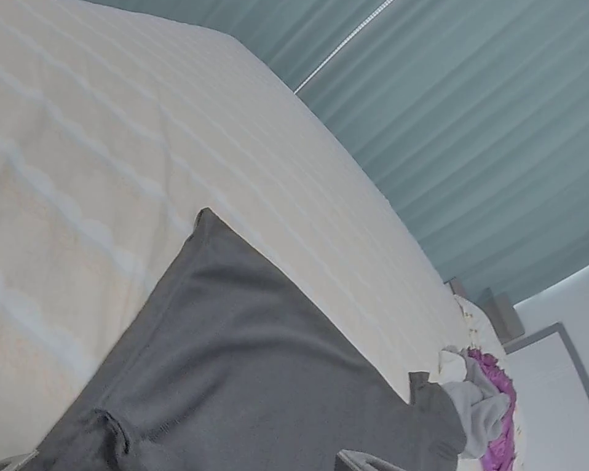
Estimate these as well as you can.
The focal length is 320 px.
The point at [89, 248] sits 17.6 centimetres from the camera.
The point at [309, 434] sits 23.1 centimetres from the camera.
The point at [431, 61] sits 140.3 centimetres from the camera.
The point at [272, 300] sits 28.6 centimetres from the camera.
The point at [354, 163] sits 127.8 centimetres from the camera.
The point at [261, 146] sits 54.1 centimetres from the camera.
